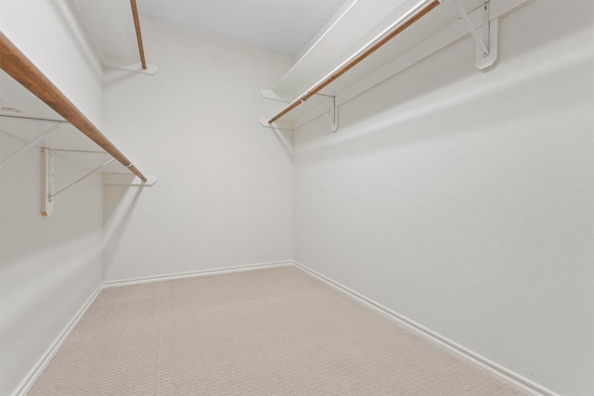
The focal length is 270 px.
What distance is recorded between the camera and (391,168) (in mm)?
1679

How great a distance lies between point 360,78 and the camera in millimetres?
1894

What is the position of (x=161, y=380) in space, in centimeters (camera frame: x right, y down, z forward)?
(-55, 73, 110)

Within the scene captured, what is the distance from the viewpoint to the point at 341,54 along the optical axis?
7.07 ft

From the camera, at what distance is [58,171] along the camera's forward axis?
1359 millimetres

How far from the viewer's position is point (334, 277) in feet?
7.36

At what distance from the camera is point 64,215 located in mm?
1438

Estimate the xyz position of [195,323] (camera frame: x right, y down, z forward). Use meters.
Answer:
(-0.59, 0.73, 1.59)

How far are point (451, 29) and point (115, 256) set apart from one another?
2.76m

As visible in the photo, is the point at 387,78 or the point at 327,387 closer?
the point at 327,387

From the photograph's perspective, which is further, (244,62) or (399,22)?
(244,62)

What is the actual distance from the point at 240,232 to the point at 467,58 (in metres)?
2.20

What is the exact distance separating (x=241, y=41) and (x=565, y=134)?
261 centimetres

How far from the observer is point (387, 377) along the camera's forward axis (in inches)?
43.9

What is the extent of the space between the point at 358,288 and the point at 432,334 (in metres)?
0.61

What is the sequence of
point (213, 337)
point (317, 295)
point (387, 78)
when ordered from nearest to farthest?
point (213, 337)
point (387, 78)
point (317, 295)

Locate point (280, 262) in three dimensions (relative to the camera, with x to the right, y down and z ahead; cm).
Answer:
(-17, 68, 287)

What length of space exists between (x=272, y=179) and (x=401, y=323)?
5.87 feet

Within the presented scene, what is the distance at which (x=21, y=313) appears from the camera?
1.03 m

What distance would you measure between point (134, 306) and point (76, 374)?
0.71 m

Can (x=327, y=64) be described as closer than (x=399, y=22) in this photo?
No

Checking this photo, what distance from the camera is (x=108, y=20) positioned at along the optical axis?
1.75 meters

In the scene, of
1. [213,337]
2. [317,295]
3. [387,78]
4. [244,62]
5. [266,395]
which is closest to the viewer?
[266,395]
